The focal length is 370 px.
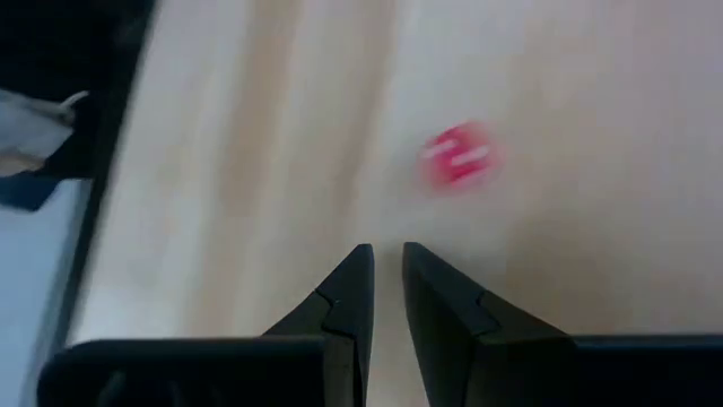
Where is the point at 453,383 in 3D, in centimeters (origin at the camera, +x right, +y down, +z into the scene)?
(1.7, 3.3, 6.7)

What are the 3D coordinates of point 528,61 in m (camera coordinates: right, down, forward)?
(0.050, -0.041, 0.107)

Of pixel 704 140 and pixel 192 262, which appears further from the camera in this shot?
pixel 192 262

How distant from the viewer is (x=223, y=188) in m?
0.152

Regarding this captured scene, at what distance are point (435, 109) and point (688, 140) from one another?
0.064 meters

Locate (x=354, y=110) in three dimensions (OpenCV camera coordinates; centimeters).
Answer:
(-0.2, -3.2, 13.0)

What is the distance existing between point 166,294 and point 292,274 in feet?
0.214

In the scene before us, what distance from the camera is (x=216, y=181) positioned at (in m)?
0.154

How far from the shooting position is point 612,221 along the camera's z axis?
0.304 feet

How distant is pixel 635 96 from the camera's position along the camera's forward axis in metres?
0.095

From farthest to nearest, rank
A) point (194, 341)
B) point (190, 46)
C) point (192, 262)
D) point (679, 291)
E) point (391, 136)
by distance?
point (190, 46), point (192, 262), point (391, 136), point (679, 291), point (194, 341)

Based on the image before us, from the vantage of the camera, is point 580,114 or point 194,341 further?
point 580,114

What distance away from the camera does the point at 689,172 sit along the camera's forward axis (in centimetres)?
8.8

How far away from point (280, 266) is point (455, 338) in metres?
0.082

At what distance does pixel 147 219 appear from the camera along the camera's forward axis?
169 millimetres

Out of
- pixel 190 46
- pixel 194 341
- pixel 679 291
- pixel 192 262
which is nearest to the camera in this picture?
pixel 194 341

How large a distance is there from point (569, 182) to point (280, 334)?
0.084m

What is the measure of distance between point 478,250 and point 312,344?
0.263 ft

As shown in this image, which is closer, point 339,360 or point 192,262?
point 339,360

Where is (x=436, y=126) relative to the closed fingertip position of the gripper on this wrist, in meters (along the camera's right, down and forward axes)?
(0.014, -0.042, 0.007)

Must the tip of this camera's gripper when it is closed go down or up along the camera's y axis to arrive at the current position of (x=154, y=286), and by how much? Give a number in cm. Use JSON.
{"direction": "down", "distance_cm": 1.9}

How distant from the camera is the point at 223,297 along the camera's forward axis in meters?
0.143

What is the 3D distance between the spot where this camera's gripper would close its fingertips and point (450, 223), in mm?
21

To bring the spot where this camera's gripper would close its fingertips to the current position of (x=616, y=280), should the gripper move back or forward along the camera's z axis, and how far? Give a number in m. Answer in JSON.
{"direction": "back", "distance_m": 0.019}

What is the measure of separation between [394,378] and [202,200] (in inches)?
4.10

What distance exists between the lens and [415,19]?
0.412ft

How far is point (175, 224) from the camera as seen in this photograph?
16.1cm
